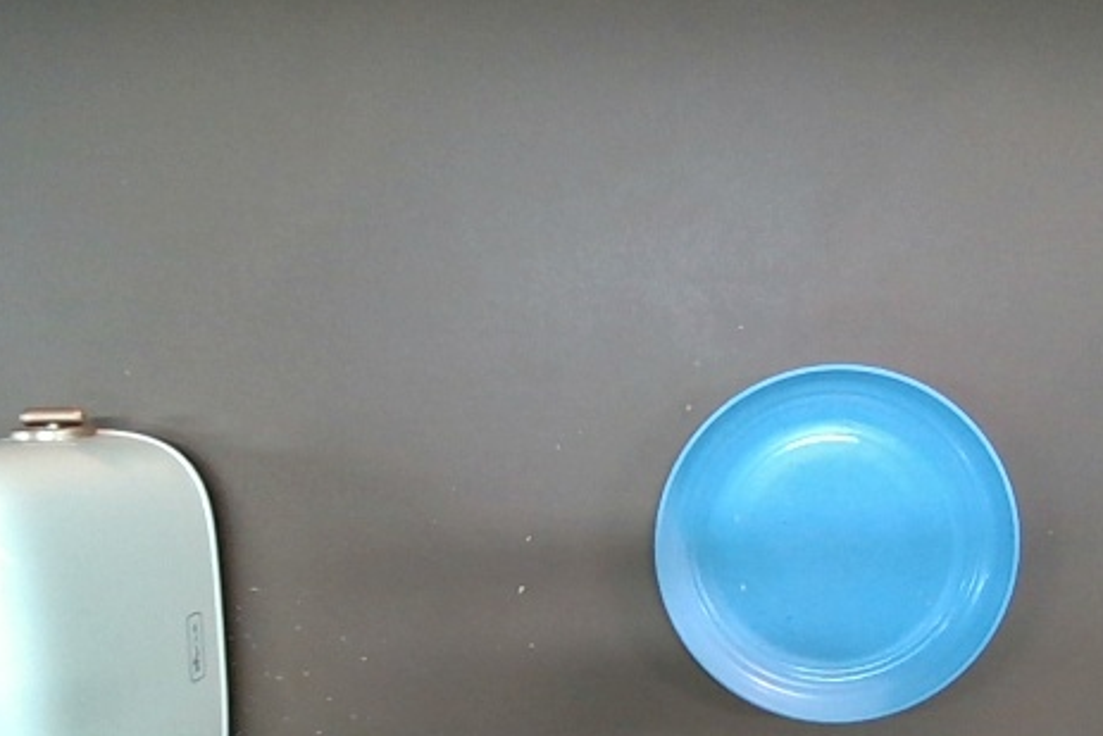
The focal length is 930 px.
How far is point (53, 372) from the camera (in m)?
0.53
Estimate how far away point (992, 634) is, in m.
0.51
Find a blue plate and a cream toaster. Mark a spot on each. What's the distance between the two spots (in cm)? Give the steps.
Blue plate: at (839, 532), depth ≈ 52.0 cm
Cream toaster: at (65, 577), depth ≈ 40.1 cm
Difference across the image ≈ 35.9 cm
Depth difference = 52.0 − 40.1 = 11.9 cm
Distance = √(difference across the image² + depth difference²) = √(35.9² + 11.9²) = 37.8 cm
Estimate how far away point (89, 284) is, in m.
0.52
